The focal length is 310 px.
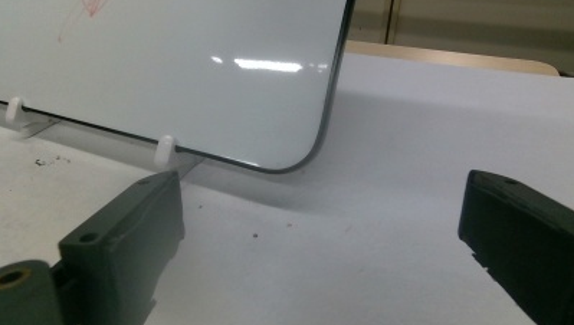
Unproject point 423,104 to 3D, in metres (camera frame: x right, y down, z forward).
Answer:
(0.131, -0.056, 0.297)

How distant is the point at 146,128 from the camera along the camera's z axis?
0.227 meters

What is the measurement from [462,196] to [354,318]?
115 millimetres

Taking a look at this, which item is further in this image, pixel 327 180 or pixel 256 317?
pixel 327 180

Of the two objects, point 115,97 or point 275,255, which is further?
point 115,97

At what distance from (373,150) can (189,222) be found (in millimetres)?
148

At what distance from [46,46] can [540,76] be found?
0.476 metres

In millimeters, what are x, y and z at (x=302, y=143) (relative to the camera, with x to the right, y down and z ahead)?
(10, -12, 188)

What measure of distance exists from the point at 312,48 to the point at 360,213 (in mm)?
107

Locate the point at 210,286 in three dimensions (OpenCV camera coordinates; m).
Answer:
(-0.041, 0.067, 0.168)

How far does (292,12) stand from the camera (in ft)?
0.633

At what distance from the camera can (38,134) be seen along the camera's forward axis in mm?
291

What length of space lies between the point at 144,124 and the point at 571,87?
0.400 m

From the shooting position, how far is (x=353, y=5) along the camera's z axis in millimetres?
183

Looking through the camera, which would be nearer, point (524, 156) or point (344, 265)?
point (344, 265)

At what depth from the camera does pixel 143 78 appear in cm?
23.0

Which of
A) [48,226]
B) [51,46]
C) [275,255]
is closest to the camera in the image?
[275,255]

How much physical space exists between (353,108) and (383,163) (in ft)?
0.262

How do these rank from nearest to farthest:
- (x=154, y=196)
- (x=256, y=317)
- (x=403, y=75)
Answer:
(x=154, y=196) → (x=256, y=317) → (x=403, y=75)

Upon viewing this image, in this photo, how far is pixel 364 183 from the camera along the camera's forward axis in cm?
22.1

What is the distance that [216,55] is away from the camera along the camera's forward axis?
210 millimetres

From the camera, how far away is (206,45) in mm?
213

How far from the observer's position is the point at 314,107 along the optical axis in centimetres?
18.7
